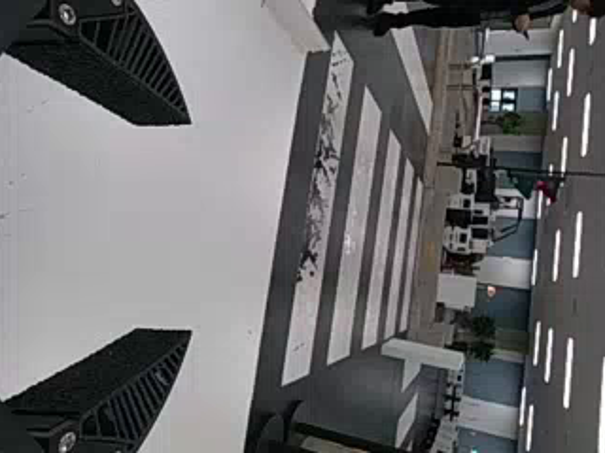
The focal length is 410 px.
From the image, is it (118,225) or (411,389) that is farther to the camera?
(411,389)

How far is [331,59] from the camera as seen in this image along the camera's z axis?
2.649 meters

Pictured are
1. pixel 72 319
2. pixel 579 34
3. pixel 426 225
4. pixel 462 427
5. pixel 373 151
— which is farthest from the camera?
pixel 462 427

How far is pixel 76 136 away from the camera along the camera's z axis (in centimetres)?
34.1

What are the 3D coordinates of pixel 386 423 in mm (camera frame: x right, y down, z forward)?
(1135, 2652, 5422)

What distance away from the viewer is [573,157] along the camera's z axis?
8.264 meters

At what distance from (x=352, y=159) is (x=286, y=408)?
1.835 m

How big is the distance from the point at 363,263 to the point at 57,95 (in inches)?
138.44

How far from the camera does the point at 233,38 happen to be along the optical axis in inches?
19.99

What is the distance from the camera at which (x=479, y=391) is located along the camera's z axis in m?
12.307

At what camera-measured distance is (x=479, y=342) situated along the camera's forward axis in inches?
492.91

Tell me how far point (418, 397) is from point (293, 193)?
7301 millimetres

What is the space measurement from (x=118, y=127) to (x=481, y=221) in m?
9.720

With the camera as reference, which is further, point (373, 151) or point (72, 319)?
point (373, 151)

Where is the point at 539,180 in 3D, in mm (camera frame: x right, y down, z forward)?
(3535, -691, 5823)

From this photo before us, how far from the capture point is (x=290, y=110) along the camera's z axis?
653 millimetres

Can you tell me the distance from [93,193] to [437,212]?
292.27 inches

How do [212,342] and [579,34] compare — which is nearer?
[212,342]

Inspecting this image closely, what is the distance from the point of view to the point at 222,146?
50.9 centimetres

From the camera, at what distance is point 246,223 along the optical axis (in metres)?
0.572

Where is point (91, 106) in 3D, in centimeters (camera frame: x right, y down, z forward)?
(-17.3, -9.9, 35.1)

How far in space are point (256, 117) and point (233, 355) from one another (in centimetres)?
32.7

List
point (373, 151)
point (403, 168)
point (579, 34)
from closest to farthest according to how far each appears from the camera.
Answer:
1. point (373, 151)
2. point (403, 168)
3. point (579, 34)
